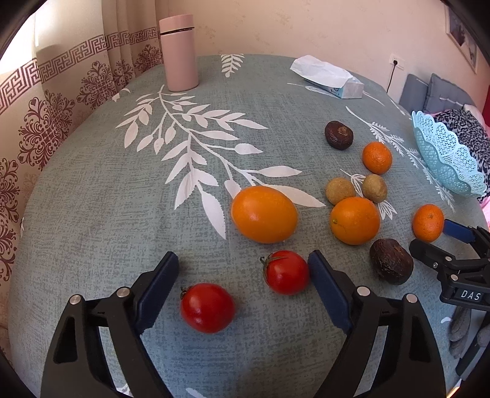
Which sits further from the lens, the round orange at (264,214) or the dark brown wrinkled round fruit at (339,136)?
Options: the dark brown wrinkled round fruit | the round orange
the dark brown wrinkled round fruit
Tell me the width of the round orange at (264,214) in the real world.
Options: 4.2 centimeters | 16.7 centimeters | 2.1 centimeters | 8.4 centimeters
4.2 centimeters
